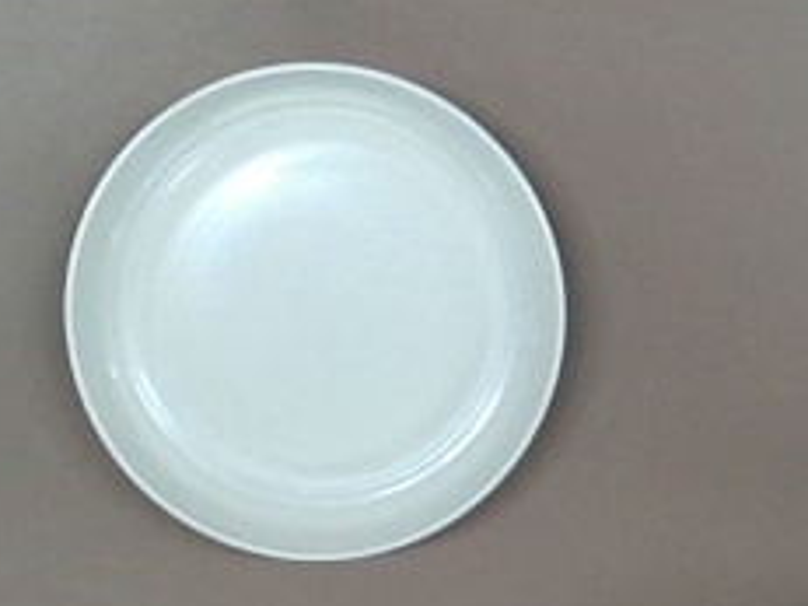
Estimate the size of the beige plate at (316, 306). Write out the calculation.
Real span: about 20.1 cm
Edges: (64, 313), (568, 313)
Span in pixels = 568 - 64 = 504 px
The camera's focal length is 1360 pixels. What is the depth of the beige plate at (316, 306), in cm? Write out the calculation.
Depth = focal length * real span / span in pixels = 1360 * 20.1 / 504 = 54.2 cm
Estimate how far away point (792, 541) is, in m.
0.57
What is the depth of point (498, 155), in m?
0.53
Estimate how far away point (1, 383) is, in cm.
56.8
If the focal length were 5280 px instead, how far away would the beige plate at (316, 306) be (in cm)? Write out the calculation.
Depth = focal length * real span / span in pixels = 5280 * 20.1 / 504 = 210.6 cm
